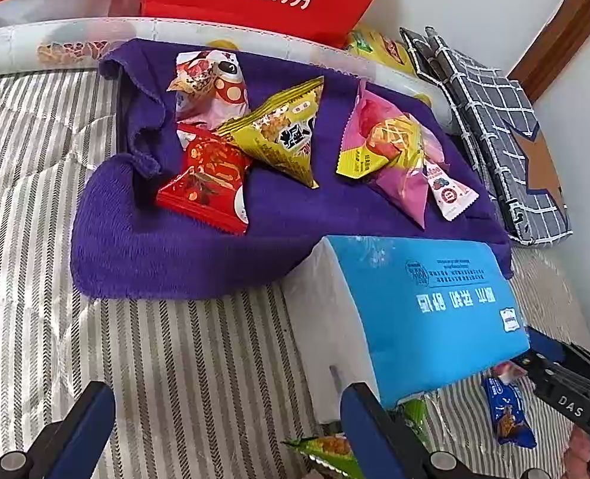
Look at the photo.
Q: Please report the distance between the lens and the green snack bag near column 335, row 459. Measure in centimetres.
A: The camera is 13.9 centimetres from the green snack bag near column 335, row 459.
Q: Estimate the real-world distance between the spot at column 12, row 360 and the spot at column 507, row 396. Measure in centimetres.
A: About 33.3 centimetres apart.
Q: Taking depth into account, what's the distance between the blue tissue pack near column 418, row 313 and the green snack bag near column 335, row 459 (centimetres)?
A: It's about 7.9 centimetres.
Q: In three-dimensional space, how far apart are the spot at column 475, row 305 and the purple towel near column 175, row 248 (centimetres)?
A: Somewhere around 17.0 centimetres.
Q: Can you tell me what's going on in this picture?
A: A robot gripper hovers over a striped fabric surface where small snack packets lie on a purple towel, with a blue and white package and more snacks nearby.
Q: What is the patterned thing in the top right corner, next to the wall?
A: A dark checked cloth with a brown star
